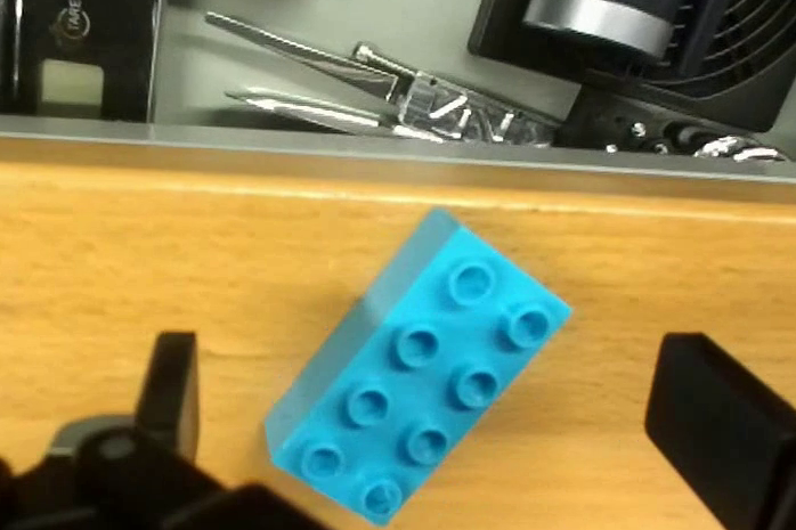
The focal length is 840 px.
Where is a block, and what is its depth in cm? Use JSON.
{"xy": [422, 380], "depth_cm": 19.0}
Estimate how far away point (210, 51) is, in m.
0.315
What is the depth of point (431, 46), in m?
0.319
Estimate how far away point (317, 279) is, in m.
0.194
